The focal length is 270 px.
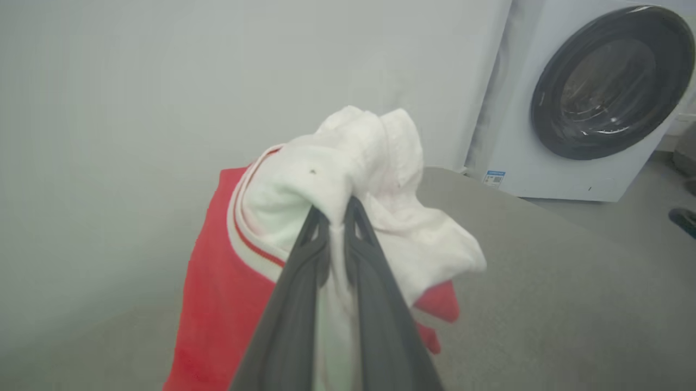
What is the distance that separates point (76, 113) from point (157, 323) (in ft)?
0.905

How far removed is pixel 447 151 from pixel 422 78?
0.395 metres

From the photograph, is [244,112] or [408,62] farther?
[408,62]

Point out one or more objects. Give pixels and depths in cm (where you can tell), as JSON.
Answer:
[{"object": "white washing machine", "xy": [593, 98], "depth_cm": 81.3}, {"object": "garment", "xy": [376, 178]}]

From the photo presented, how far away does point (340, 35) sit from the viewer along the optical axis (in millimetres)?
499

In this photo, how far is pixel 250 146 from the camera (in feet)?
1.605

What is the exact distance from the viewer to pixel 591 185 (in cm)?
100.7

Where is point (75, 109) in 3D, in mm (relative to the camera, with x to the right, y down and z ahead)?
(-333, -96, 311)

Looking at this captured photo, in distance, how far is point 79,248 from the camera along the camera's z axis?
14.94 inches

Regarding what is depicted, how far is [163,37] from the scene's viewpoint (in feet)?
1.102

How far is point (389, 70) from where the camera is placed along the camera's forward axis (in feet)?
2.055

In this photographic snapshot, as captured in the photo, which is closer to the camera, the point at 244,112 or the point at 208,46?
the point at 208,46

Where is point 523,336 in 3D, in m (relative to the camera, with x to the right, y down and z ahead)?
(0.182, 0.155, 0.267)

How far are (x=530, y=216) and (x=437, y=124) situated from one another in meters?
0.520

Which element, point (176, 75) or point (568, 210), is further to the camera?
point (568, 210)

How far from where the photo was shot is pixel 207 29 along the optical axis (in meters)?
0.363

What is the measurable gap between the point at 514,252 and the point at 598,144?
0.819 meters

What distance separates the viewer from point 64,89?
0.971ft
